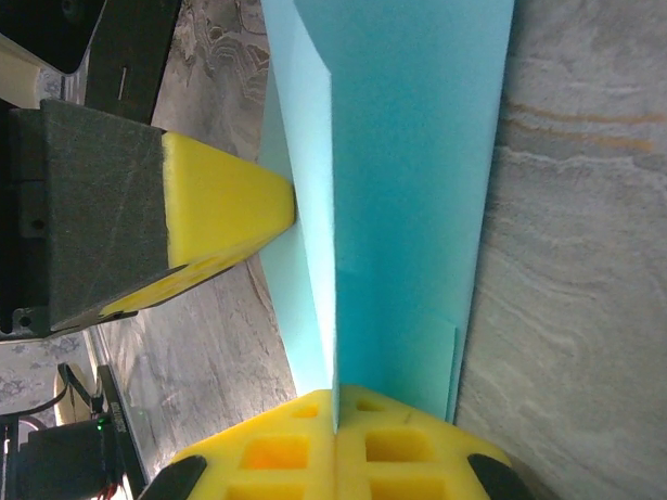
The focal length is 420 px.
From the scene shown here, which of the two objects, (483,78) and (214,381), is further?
(214,381)

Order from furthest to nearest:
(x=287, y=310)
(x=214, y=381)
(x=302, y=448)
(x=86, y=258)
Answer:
(x=214, y=381), (x=287, y=310), (x=86, y=258), (x=302, y=448)

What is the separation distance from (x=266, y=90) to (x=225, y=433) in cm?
11.3

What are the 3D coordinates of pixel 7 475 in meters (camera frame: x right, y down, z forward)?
(-0.237, 0.164, 0.305)

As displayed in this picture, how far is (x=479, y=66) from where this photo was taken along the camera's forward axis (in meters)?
0.075

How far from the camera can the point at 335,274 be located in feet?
0.335

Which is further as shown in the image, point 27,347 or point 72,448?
point 27,347

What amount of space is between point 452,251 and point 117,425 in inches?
14.47

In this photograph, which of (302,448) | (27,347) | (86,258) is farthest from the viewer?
(27,347)

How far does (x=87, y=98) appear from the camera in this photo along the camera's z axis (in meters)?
0.256

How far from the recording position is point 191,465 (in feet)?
0.201

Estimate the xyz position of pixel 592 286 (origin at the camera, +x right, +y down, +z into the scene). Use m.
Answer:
(0.038, 0.005, 0.061)

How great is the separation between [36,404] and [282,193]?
664 millimetres

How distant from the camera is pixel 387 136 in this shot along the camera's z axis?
0.093 meters

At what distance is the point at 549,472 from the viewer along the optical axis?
6.6cm

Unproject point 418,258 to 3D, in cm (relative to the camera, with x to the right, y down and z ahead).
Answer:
(1.7, 0.2, 8.7)

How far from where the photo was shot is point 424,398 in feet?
0.278

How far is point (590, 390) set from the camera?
61 millimetres

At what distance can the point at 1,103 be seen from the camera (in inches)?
4.44

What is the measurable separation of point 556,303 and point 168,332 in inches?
8.92

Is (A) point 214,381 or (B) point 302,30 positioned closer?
(B) point 302,30

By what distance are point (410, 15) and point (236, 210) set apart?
0.063m

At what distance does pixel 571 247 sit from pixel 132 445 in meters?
0.365
